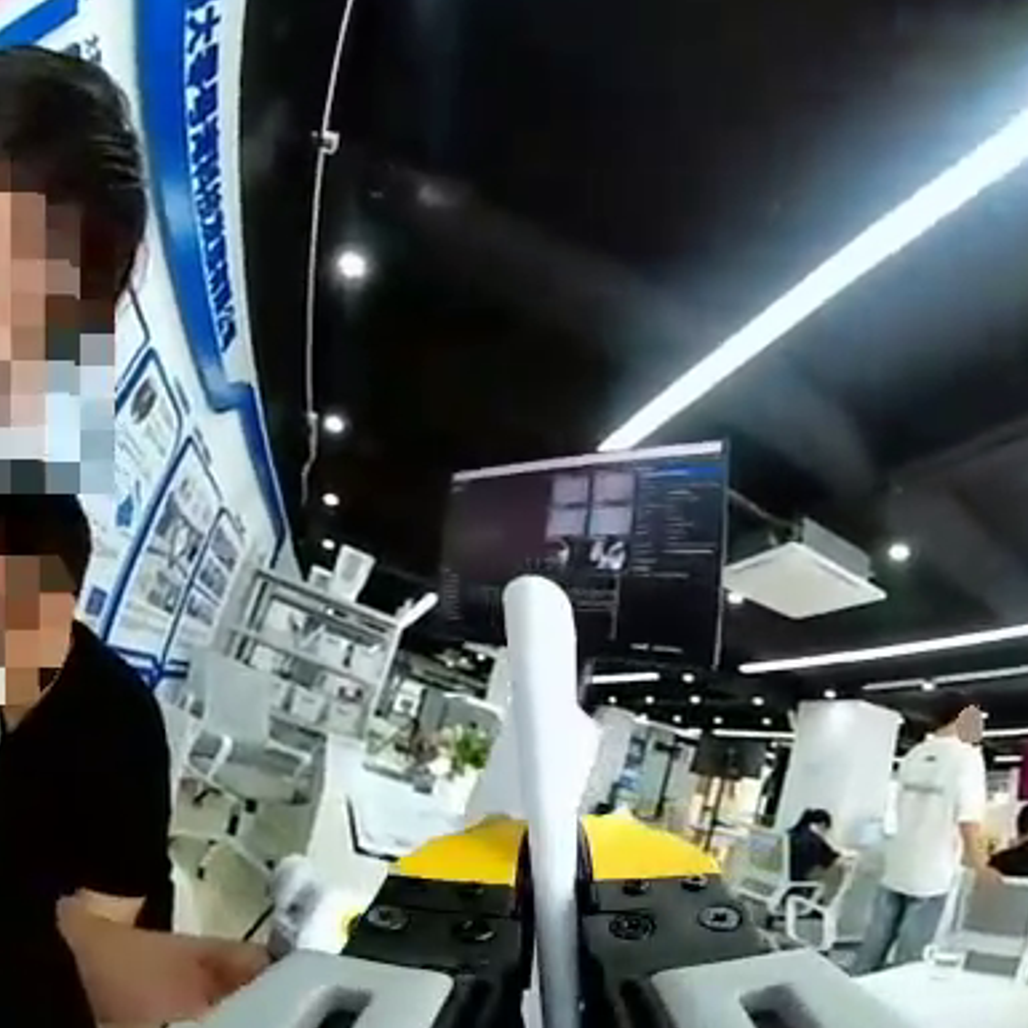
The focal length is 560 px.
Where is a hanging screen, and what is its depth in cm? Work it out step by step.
Position in the image: (583, 546)
Edges: (579, 650), (587, 456)
Size in the image = √((587 - 579)² + (650 - 456)²) = 194 px
Real size ≈ 33.3 cm
Depth = focal length × real size / size in the image = 560 × 33.3 / 194 = 96.1 cm
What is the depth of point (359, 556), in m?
4.62
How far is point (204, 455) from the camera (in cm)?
243.2
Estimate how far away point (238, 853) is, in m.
2.09
